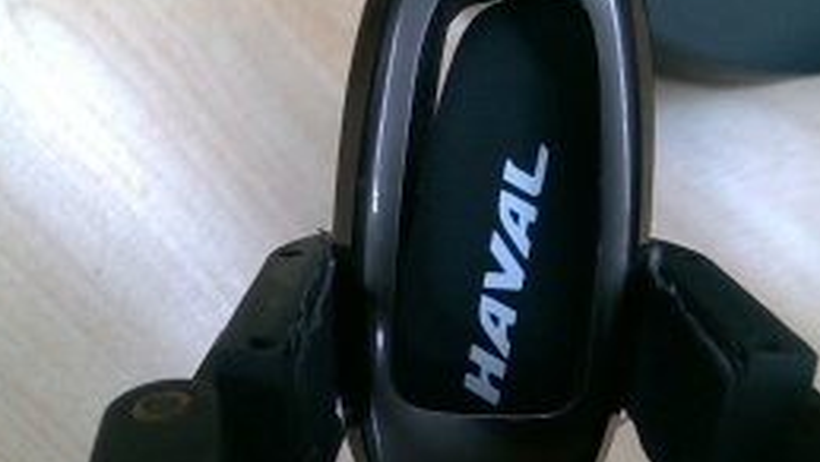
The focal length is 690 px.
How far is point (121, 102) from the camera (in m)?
0.17
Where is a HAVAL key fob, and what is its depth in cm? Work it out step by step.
Pixel: (495, 153)
Opposite edges: (336, 216), (646, 227)
Apparent size = sqrt((646 - 336)^2 + (227 - 216)^2) = 310 px
Actual size: about 3.7 cm
Depth = focal length * actual size / apparent size = 690 * 3.7 / 310 = 8.2 cm
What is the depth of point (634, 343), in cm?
8.6
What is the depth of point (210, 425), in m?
0.06
